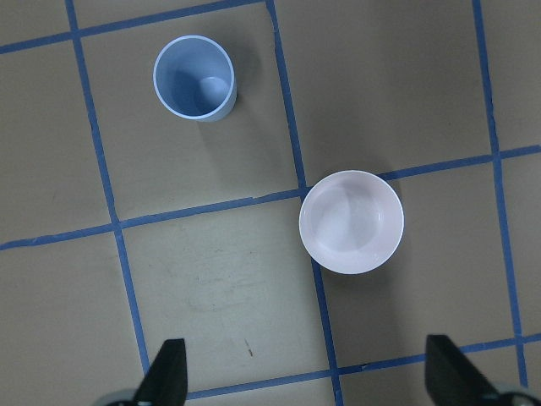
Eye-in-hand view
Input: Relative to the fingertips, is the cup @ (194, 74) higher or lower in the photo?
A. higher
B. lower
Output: A
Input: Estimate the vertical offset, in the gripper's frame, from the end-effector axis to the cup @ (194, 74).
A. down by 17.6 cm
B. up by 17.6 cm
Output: B
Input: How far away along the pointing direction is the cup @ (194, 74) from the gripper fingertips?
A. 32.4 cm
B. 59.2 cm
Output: A
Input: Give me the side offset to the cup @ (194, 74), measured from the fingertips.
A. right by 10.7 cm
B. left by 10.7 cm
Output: B
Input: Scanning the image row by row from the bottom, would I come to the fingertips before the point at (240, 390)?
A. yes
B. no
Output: B
